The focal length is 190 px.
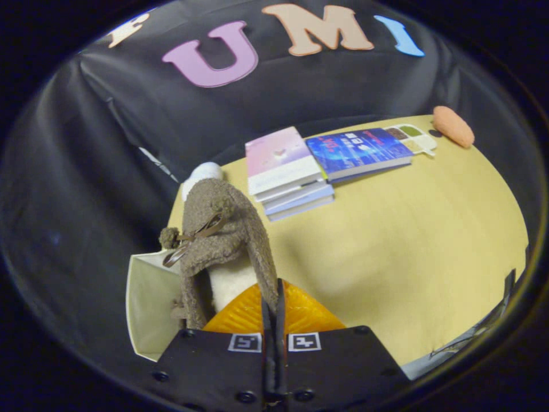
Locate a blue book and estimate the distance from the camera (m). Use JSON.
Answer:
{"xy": [359, 151], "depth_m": 0.434}

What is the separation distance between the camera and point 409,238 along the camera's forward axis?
0.31 m

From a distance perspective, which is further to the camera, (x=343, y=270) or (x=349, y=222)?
(x=349, y=222)

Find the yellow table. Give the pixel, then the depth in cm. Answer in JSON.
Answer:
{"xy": [408, 240], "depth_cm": 31.2}

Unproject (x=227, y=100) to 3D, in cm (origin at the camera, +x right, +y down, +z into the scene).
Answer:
(-18.5, -47.7, 61.4)

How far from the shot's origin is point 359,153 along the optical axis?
0.43 meters

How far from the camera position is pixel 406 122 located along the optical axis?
0.54 m

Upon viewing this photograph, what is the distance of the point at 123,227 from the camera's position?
51.5 centimetres

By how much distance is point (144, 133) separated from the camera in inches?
24.11

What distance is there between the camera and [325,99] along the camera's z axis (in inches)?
24.99

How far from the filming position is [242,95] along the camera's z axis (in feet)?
1.98

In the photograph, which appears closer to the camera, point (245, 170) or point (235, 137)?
point (245, 170)

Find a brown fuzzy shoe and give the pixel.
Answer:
(225, 229)

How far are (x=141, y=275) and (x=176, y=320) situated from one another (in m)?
0.15

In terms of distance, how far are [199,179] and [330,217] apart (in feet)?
1.26

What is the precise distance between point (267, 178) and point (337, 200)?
0.18m

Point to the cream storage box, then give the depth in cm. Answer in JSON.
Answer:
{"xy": [147, 303], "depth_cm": 27.6}

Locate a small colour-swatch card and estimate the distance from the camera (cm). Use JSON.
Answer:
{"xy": [413, 137], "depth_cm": 46.1}

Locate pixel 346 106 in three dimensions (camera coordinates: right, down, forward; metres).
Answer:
(0.307, -0.493, 0.657)

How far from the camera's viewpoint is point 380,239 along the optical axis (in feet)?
1.12

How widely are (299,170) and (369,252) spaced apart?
0.25 m

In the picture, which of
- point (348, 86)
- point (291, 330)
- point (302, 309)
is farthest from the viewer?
point (348, 86)
